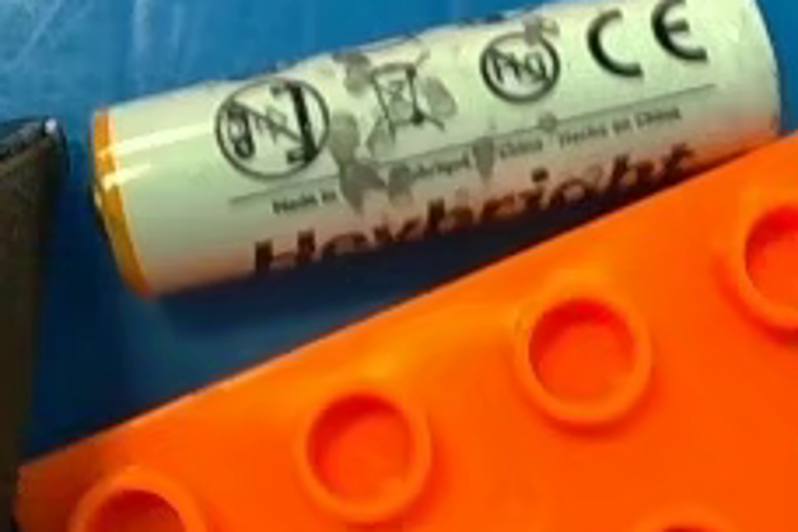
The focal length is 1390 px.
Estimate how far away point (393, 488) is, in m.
0.089
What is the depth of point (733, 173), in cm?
9.7
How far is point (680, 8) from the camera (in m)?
0.099
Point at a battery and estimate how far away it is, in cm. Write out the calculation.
Pixel: (582, 99)
Opposite edges: (99, 209), (775, 58)
Size in pixels = sqrt((775 - 99)^2 + (209 - 58)^2) = 693 px
Real size: about 4.8 cm
Distance = focal length * real size / size in pixels = 1390 * 4.8 / 693 = 9.6 cm
